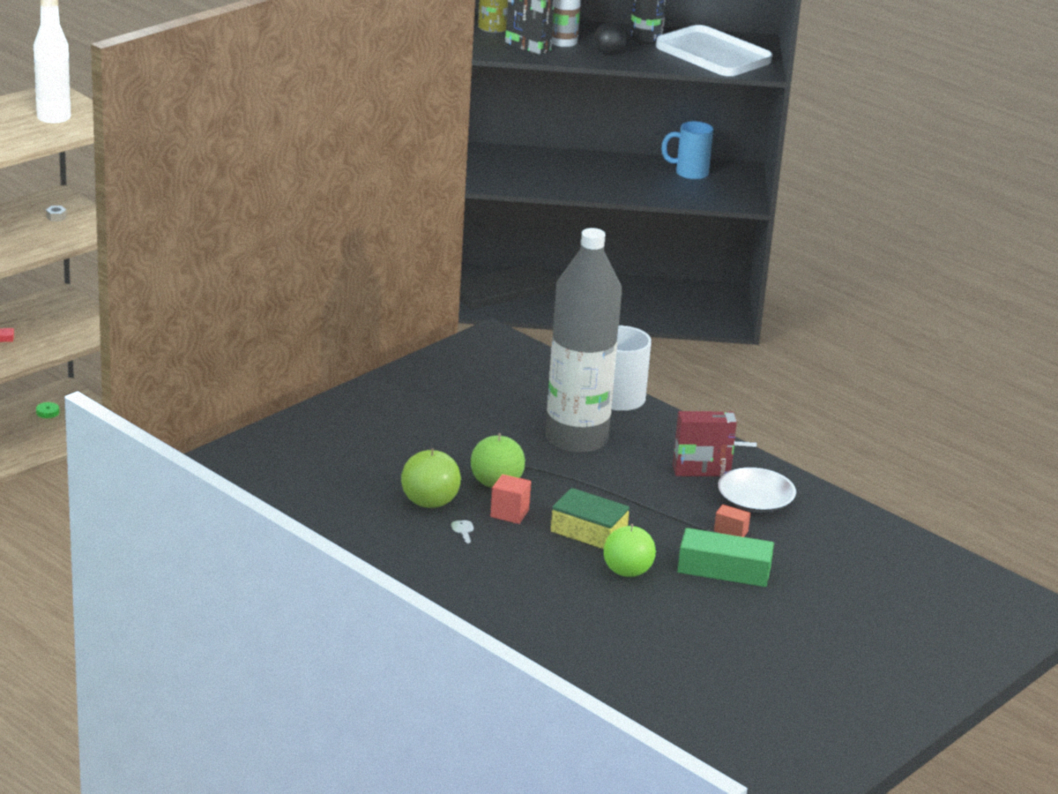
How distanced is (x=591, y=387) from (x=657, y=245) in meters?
2.152

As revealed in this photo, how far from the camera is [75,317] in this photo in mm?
4581

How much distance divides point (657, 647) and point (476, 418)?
0.578 m

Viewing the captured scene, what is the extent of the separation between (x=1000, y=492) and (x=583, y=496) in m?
1.789

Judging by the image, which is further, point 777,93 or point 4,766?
point 777,93

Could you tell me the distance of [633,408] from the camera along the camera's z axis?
11.075ft

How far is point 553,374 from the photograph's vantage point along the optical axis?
3.233m

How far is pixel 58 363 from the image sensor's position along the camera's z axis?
14.567 feet

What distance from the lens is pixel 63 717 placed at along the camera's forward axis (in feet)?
12.669

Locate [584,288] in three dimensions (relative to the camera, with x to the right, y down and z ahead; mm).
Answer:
(73, -144, 3150)

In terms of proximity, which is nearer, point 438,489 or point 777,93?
point 438,489

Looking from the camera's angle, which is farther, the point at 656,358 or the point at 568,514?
the point at 656,358

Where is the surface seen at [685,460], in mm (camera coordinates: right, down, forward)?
(212, 86, 3212)

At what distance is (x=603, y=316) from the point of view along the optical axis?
316.6 cm

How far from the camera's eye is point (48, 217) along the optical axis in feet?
14.633

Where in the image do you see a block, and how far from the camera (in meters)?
(732, 521), 3.088 meters

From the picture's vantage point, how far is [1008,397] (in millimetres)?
5001

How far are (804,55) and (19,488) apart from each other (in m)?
3.029
